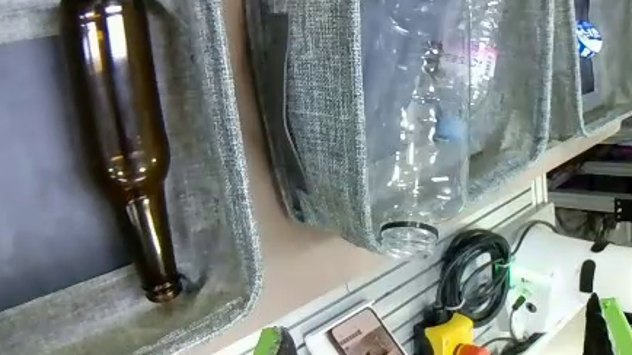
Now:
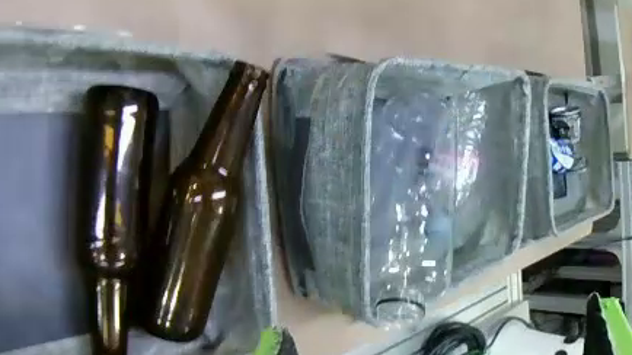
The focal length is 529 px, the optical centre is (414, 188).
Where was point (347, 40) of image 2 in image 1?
out of view
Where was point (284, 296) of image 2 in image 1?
[277, 219]
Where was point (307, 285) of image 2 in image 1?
[302, 208]
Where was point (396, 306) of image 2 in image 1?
[404, 231]
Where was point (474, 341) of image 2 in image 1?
[497, 249]
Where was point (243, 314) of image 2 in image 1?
[227, 252]
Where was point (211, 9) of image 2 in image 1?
out of view
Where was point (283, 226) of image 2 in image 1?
[269, 142]
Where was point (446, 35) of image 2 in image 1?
out of view
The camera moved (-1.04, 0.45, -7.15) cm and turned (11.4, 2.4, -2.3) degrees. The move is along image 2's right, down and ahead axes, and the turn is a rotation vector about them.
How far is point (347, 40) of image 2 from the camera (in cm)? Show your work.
Same point in image 1: out of view, so can't triangulate
Depth ≈ 52.6 cm
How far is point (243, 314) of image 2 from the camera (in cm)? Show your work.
Same point in image 1: (227, 252)
Lens distortion: too large to triangulate
Depth ≈ 38.8 cm
